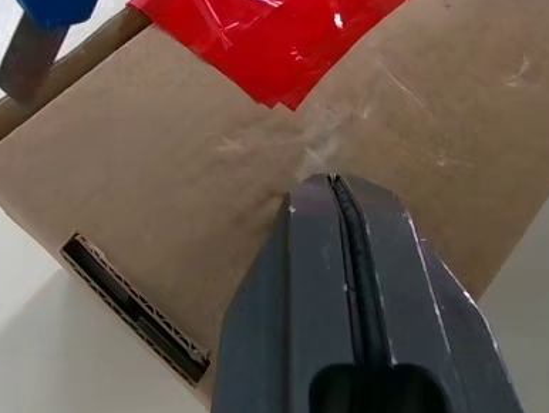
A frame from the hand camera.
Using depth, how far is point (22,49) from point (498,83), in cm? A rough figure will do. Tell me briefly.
The distance from point (22,49) to point (498,83) is 9 cm.
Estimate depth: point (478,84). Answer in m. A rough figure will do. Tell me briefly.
Looking through the camera, point (478,84) is about 0.12 m away.
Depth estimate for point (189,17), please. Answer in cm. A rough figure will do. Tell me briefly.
The camera sees point (189,17) at a depth of 12 cm.
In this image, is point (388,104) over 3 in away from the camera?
Yes.
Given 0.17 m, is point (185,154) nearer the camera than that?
Yes.
